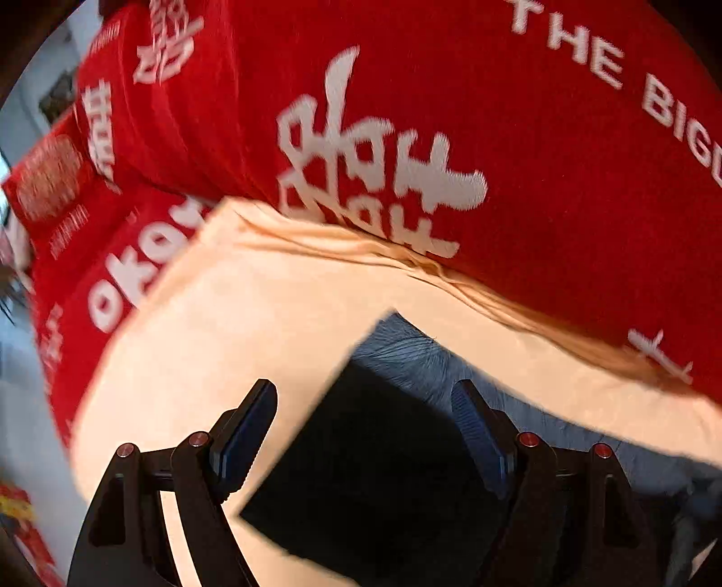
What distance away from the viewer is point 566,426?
18.8 cm

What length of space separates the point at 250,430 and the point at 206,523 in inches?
1.83

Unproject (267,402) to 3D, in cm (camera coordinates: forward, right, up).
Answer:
(10.3, -3.7, -3.8)

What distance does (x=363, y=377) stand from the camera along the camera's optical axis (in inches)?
8.89

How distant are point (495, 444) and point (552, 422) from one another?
7.42 inches

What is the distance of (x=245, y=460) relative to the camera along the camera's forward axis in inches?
3.06

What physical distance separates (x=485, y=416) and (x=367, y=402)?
0.456 ft

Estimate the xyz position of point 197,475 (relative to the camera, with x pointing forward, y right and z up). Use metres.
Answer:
(0.055, -0.043, -0.045)

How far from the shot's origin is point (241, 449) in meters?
0.076

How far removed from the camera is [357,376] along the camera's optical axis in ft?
0.743

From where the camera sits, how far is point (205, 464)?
0.208 feet

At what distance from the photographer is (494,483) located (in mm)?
67

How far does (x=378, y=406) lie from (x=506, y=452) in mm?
154

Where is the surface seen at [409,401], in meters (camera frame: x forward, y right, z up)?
(0.214, 0.039, -0.076)

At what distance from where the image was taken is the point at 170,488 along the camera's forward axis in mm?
57

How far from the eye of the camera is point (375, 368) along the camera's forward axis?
0.753 ft
